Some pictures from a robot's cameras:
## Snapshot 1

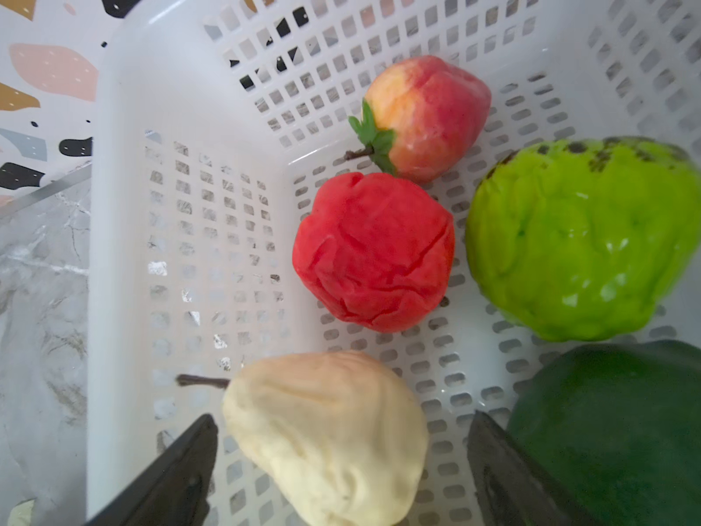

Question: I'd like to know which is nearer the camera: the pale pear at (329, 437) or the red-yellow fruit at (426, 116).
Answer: The pale pear.

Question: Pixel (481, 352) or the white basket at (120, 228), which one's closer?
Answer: The white basket at (120, 228).

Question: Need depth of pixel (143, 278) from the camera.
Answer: Roughly 11.3 centimeters.

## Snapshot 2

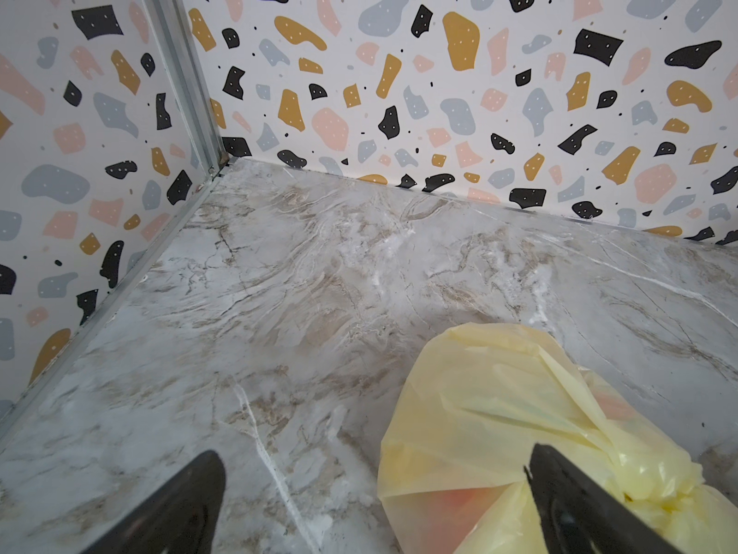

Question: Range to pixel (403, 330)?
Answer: Roughly 33.6 centimeters.

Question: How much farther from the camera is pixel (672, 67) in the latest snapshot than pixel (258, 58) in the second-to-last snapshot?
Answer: 21.7 centimeters.

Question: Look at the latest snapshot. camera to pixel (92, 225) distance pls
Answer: Roughly 36.8 centimeters.

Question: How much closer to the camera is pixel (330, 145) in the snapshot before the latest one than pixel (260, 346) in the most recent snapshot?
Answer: 11.0 centimeters.

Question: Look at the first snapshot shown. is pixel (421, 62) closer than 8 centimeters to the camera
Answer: Nope.

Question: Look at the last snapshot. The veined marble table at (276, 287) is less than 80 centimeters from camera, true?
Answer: Yep.

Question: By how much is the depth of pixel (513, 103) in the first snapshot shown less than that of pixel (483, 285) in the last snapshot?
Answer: 21.0 centimeters.

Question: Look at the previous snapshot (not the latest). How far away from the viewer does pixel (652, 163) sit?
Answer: Roughly 9.3 centimeters.

